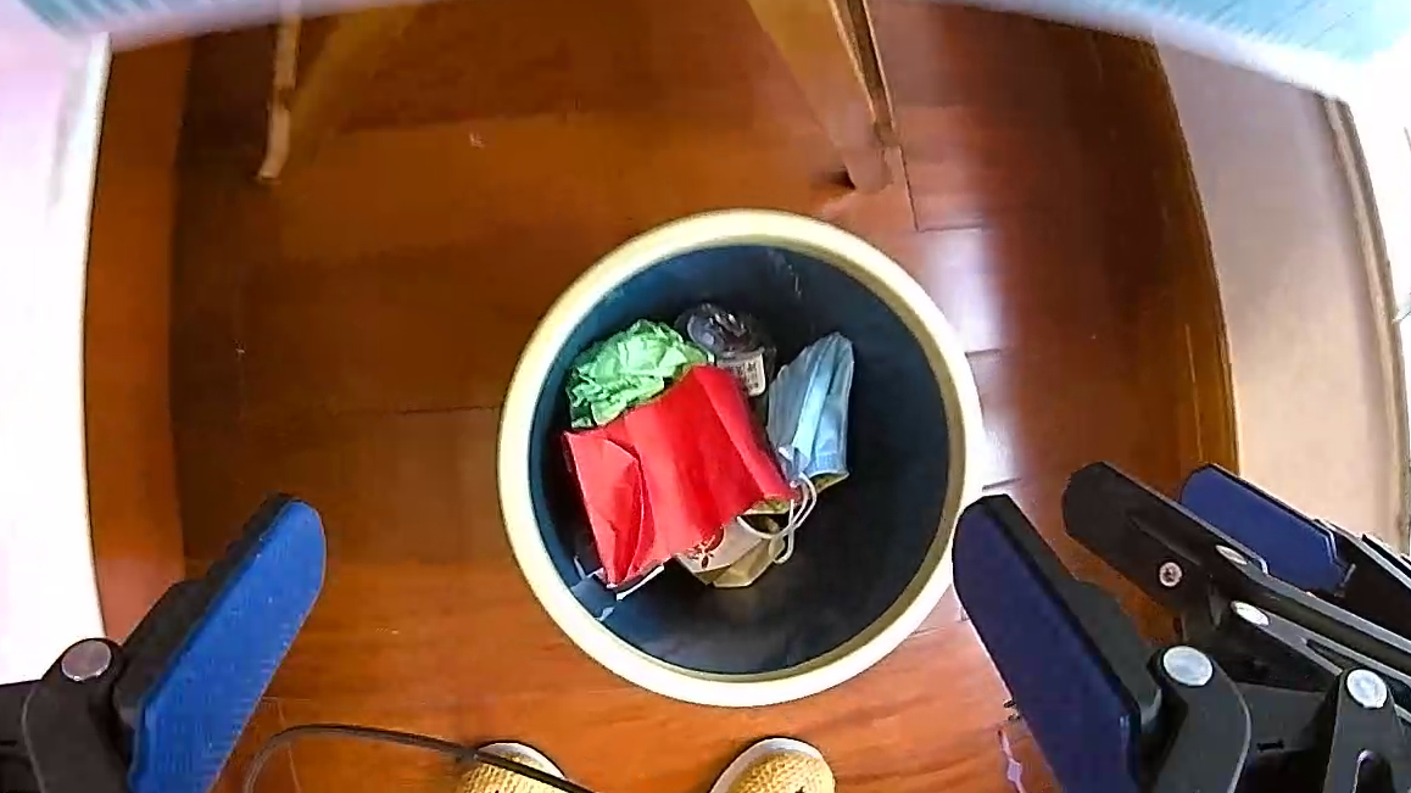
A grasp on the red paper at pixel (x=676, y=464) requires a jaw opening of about 0.10 m.
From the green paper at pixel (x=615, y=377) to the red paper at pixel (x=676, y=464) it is 0.06 m.
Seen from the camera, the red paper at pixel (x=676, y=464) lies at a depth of 0.40 m.
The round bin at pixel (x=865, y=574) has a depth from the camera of 0.40 m.
